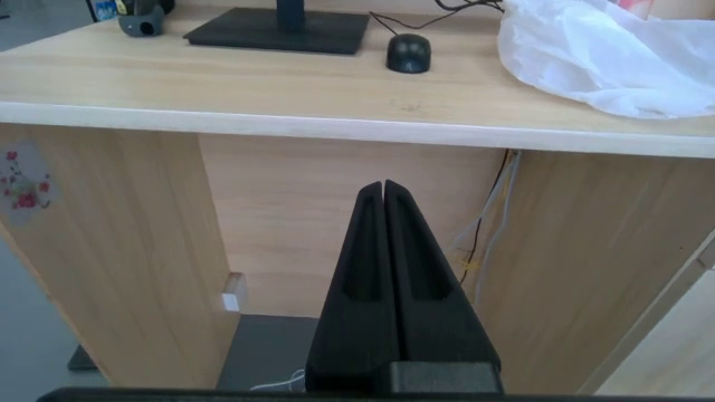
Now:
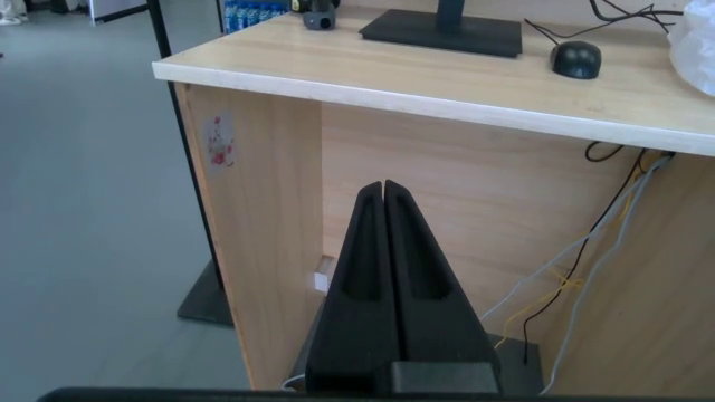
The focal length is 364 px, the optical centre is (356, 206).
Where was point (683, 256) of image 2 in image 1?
[551, 229]
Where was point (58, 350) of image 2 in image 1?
out of view
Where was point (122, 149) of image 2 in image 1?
hidden
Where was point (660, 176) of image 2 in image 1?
[529, 156]
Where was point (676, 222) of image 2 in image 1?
[543, 198]
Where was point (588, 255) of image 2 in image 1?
[484, 235]
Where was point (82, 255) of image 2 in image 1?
out of view
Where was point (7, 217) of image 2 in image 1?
out of view
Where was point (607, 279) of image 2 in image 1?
[500, 257]
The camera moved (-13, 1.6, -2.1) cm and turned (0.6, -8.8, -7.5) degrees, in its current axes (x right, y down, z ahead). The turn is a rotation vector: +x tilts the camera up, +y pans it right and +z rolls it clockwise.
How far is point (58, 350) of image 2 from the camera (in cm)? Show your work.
In image 1: out of view, so can't triangulate
Depth ≈ 119.1 cm
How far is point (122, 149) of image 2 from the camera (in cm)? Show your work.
In image 1: hidden, so can't triangulate
Depth ≈ 198.3 cm
